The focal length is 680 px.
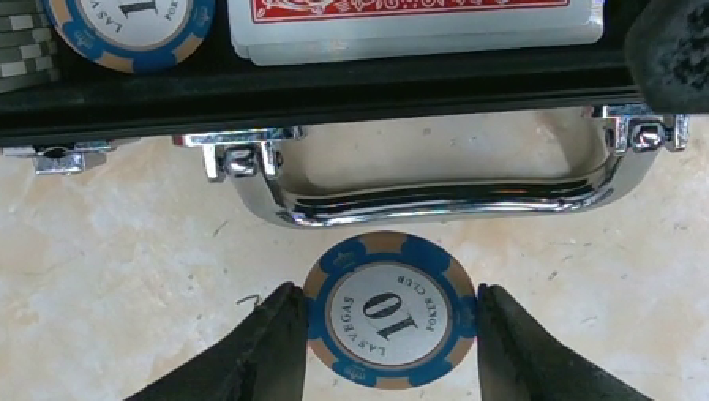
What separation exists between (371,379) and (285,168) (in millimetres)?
78

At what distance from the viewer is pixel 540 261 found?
21.2 cm

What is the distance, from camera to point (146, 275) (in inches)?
8.68

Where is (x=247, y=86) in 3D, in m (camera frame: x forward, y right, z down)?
(0.161, -0.025, -0.027)

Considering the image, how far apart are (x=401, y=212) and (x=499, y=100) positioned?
1.99 inches

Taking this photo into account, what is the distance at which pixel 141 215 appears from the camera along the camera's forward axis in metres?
0.216

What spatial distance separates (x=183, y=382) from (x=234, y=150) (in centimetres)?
9.1

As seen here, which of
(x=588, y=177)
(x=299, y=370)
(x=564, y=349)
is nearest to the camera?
(x=564, y=349)

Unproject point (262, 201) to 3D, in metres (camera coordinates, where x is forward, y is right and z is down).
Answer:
(0.191, -0.025, 0.000)

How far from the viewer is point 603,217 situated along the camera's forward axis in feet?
0.681

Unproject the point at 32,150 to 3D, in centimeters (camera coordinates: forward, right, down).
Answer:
(17.6, -8.1, -1.2)

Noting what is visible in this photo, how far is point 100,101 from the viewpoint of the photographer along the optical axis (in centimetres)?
16.7

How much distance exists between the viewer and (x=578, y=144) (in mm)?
203

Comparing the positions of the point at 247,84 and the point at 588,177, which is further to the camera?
the point at 588,177

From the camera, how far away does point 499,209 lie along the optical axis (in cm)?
20.0

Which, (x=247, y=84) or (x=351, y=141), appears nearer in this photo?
(x=247, y=84)

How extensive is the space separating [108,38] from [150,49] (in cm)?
1.0

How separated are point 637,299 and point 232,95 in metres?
0.140

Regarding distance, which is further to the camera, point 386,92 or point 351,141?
point 351,141

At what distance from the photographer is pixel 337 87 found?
0.166 m

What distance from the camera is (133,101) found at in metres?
0.172

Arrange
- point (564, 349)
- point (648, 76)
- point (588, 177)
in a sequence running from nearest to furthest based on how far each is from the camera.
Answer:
point (648, 76) → point (564, 349) → point (588, 177)
